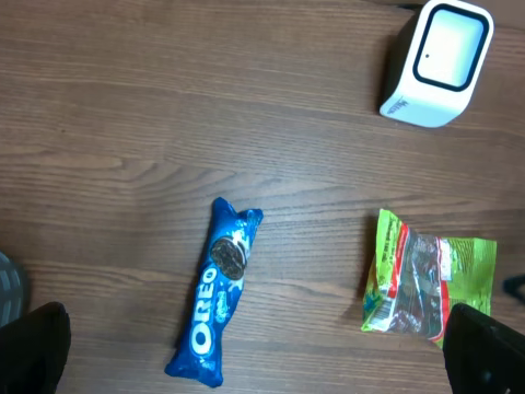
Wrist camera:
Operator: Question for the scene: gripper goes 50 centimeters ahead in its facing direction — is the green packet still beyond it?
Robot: No.
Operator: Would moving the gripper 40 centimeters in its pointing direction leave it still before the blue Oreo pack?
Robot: No.
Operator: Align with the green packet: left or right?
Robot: For the green packet, it's right.
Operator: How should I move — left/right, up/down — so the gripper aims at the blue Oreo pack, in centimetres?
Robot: Go 5.6 centimeters left and 23.5 centimeters down.
